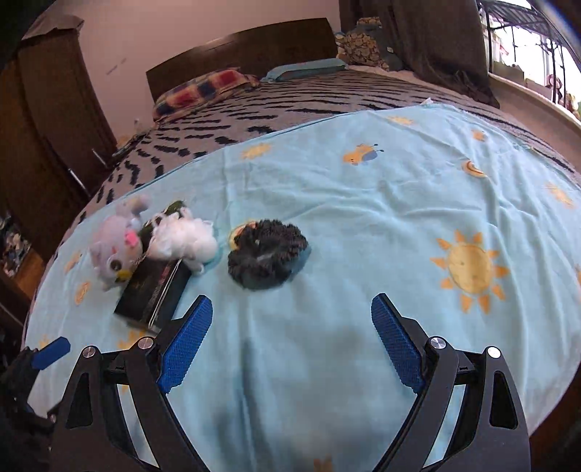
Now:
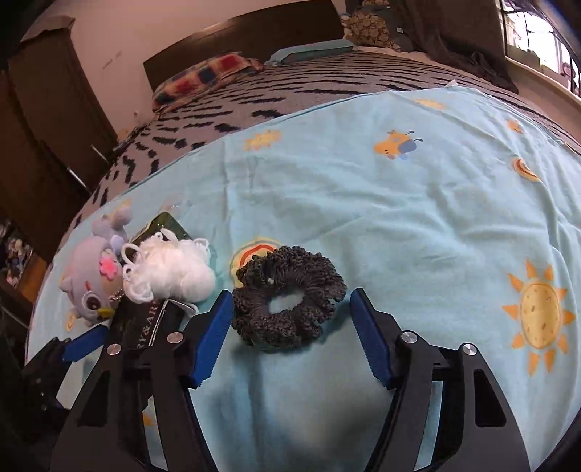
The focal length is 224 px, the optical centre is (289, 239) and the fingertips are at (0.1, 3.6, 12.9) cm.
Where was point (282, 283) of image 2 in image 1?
[265, 242]
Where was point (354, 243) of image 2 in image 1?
[318, 218]
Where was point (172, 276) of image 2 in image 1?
[187, 239]
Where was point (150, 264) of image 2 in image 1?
[171, 230]
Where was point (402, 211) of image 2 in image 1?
[355, 199]
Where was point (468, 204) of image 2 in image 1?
[411, 194]
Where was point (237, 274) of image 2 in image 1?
[234, 239]
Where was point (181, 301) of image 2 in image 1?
[191, 260]
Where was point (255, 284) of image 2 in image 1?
[247, 243]
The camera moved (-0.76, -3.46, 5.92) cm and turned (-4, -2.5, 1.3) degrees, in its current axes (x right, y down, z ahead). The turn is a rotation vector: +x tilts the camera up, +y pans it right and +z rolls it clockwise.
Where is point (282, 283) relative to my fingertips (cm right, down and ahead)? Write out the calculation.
Match in image 1: (265, 242)
Lens distortion: small
With the camera's turn undone = (265, 242) rotated by (4, 2.5, -1.3) degrees = (275, 227)
Disparity in y = 227 - 283 = -56 px
Pixels from centre = 227 - 239 = -12 px
Depth = (focal length * move down - pixels from centre * move ahead) / disparity = (224 * (-3.46) - (-12) * 5.92) / (-56) = (-775.04 - (-71.04)) / (-56) = -704 / (-56) = 12.6 cm
Right of the camera = (x - centre x) * depth / focal length = (282 - 289) * 12.6 / 224 = -0.4 cm
Down from the camera = (y - centre y) * depth / focal length = (283 - 239) * 12.6 / 224 = 2.5 cm
Offset = (right, down, depth) - fingertips = (-0.4, 2.5, 12.6) - (0.1, 3.6, 12.9) = (-0.5, -1.1, -0.3) cm
Between the fingers? maybe
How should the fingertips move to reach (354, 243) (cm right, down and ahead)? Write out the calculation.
Match in image 1: (318, 218)
Lens distortion: small
With the camera's turn undone = (318, 218) rotated by (4, 2.5, -1.3) degrees = (328, 201)
Disparity in y = 201 - 243 = -42 px
Pixels from centre = 201 - 239 = -38 px
Depth = (focal length * move down - pixels from centre * move ahead) / disparity = (224 * (-3.46) - (-38) * 5.92) / (-42) = (-775.04 - (-224.96)) / (-42) = -550.08 / (-42) = 13.1 cm
Right of the camera = (x - centre x) * depth / focal length = (354 - 289) * 13.1 / 224 = 3.8 cm
Down from the camera = (y - centre y) * depth / focal length = (243 - 239) * 13.1 / 224 = 0.2 cm
Offset = (right, down, depth) - fingertips = (3.8, 0.2, 13.1) - (0.1, 3.6, 12.9) = (3.7, -3.4, 0.2) cm
Between the fingers? no
